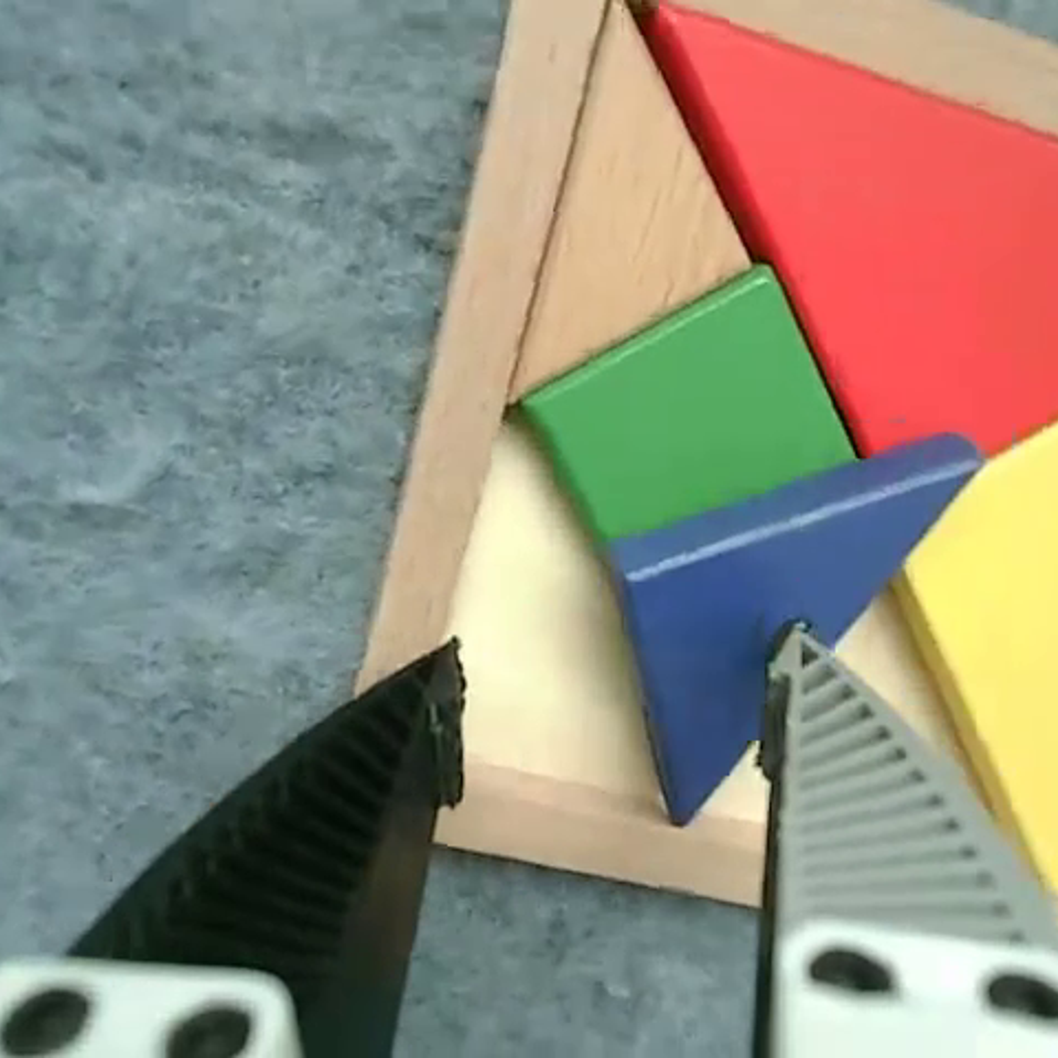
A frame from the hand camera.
Q1. Suppose the image is mirrored so that its left and right trade places. Is the green square then on the right or left side?
A1. left

Q2. To get the tilted dark blue triangle more centred, should the arm rotate the camera a bit left?
A2. no

Q3. Rotating the image by a full turn, which half holds the green square, right or left?
A3. right

Q4. With the least rotation, the arm should get the tilted dark blue triangle off the edge of the image. Should the camera yaw left or right?
A4. left

